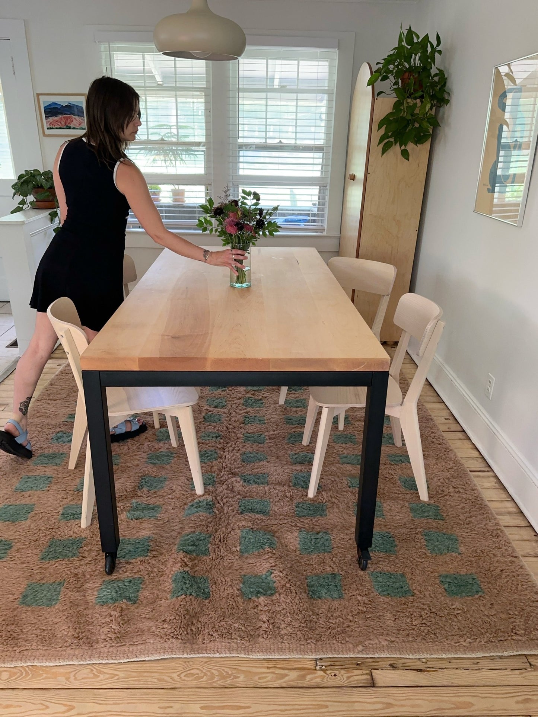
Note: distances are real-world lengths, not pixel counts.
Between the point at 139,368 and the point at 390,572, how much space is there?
1.11 metres

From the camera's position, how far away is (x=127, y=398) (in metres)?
2.09

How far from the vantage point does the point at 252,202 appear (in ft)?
15.1

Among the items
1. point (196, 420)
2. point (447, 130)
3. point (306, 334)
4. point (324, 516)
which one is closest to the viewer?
point (306, 334)

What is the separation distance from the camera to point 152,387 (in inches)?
82.7

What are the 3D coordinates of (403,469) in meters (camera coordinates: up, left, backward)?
(-0.50, -0.61, -2.52)

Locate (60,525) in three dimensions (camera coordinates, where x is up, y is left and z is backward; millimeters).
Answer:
(-638, 793, -2117)

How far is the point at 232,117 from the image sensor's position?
13.8 ft

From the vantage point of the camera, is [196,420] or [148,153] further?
[148,153]

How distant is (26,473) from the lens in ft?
8.02

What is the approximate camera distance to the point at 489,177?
108 inches

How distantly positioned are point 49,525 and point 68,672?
66cm

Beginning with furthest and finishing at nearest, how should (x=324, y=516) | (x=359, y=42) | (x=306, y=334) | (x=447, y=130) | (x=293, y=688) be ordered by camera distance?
(x=359, y=42), (x=447, y=130), (x=324, y=516), (x=306, y=334), (x=293, y=688)

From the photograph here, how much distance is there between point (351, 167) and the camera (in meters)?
4.10

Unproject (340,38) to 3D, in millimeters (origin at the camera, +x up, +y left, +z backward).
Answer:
(2301, -514, -4000)

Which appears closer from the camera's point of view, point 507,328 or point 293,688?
point 293,688

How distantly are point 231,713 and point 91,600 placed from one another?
59cm

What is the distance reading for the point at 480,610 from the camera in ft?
5.80

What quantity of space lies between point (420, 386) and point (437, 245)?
1735 mm

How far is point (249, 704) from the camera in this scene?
58.7 inches

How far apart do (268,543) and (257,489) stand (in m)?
0.35

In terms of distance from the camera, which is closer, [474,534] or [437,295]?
[474,534]

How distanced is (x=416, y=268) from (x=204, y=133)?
1.90 metres
